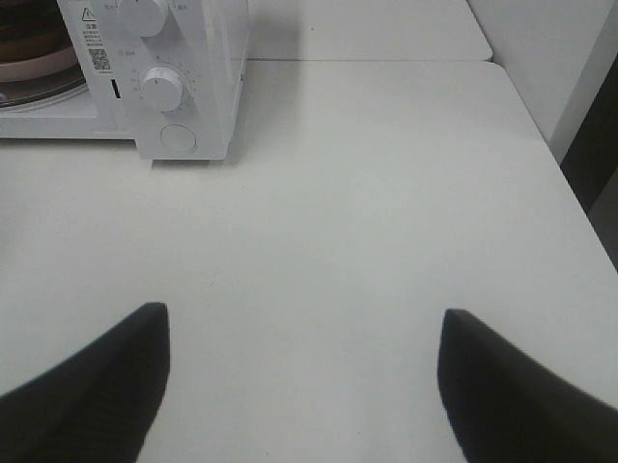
> how much do i slide the jaws over and up or down so they're lined up on the large white round power knob seen at x=142, y=16
Use centimetres. Roughly is fine. Digits only. Count right and up as positive.
(-13, 8)
> Does reaching the round button seen at x=177, y=137 mean moving the hand left or right?
left
> find the forward offset of the round button seen at x=177, y=137 from the fingertips along the gripper's pointing direction
Use centimetres. Roughly is fine. Digits only.
39
> How far is the large white round power knob seen at x=142, y=16 in front of your fingers, counting only the direction they point? Use centimetres. Roughly is fine. Digits only.
32
